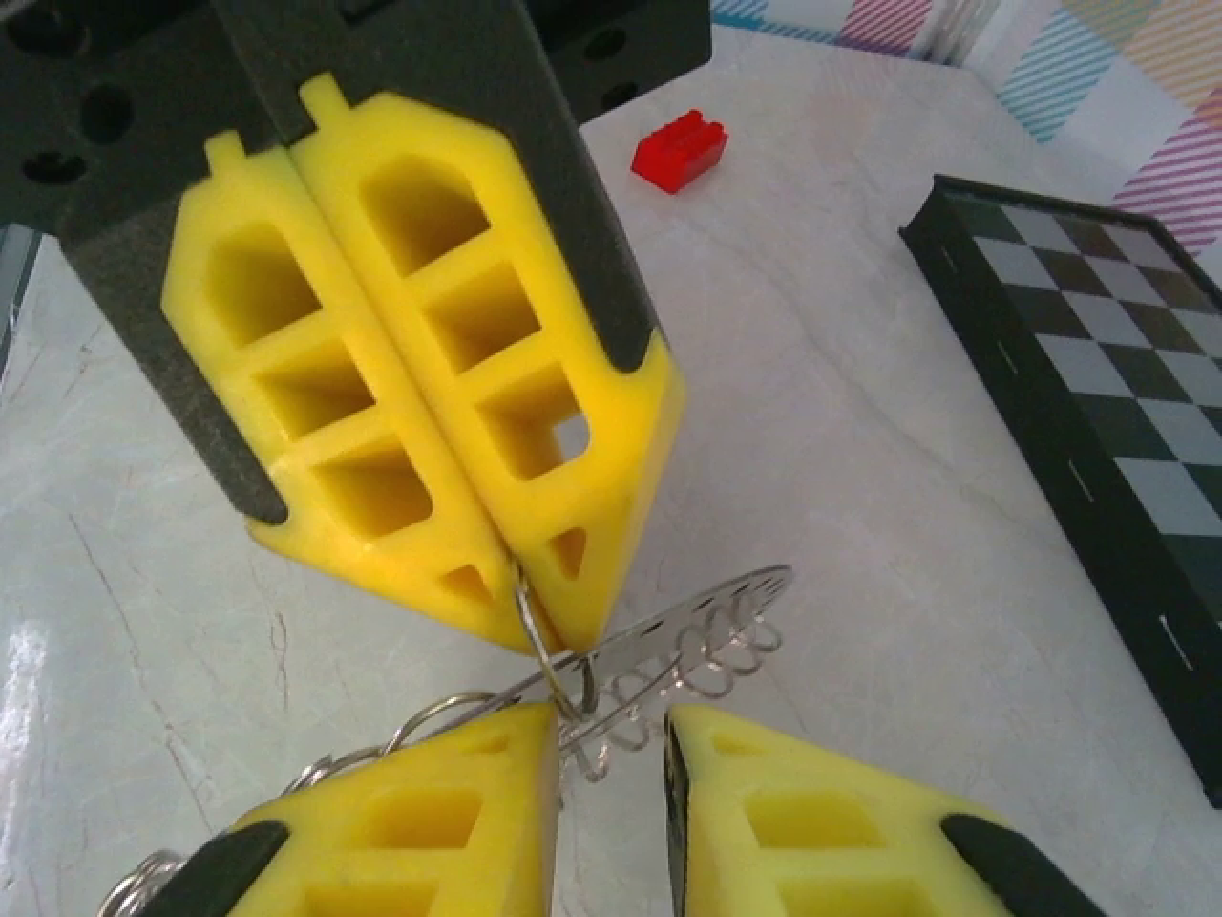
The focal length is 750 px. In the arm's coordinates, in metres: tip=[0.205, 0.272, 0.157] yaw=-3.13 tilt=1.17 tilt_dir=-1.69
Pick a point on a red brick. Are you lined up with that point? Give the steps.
Red brick: pixel (682, 149)
Spot straight below the gripper: below the image
Gap right in the image ~ 0.083 m
Gap up in the image ~ 0.393 m
Image right, in the arm's axes = (cos(yaw), sin(yaw)) = (cos(-3.13), sin(-3.13)) = (-1.000, -0.012)
Image up, in the arm's axes = (-sin(yaw), cos(yaw)) = (0.012, -1.000)
Move = gap right * image right + gap up * image up = 0.083 * (-1.000, -0.012) + 0.393 * (0.012, -1.000) = (-0.078, -0.394) m
Target = tip + move = (0.205, 0.272) + (-0.078, -0.394) = (0.127, -0.122) m
Length of the move = sqrt((-0.078)**2 + (-0.394)**2) = 0.402 m
Lined up (within 0.02 m)? 0.402 >= 0.02, so no
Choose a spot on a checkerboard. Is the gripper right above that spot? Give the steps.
Checkerboard: pixel (1089, 383)
Spot straight below the gripper: below the image
Gap right in the image ~ 0.275 m
Gap up in the image ~ 0.229 m
Image right, in the arm's axes = (cos(yaw), sin(yaw)) = (cos(-3.13), sin(-3.13)) = (-1.000, -0.012)
Image up, in the arm's axes = (-sin(yaw), cos(yaw)) = (0.012, -1.000)
Move = gap right * image right + gap up * image up = 0.275 * (-1.000, -0.012) + 0.229 * (0.012, -1.000) = (-0.272, -0.232) m
Target = tip + move = (0.205, 0.272) + (-0.272, -0.232) = (-0.067, 0.040) m
Length of the move = sqrt((-0.272)**2 + (-0.232)**2) = 0.358 m
Lined up (within 0.02 m)? 0.358 >= 0.02, so no
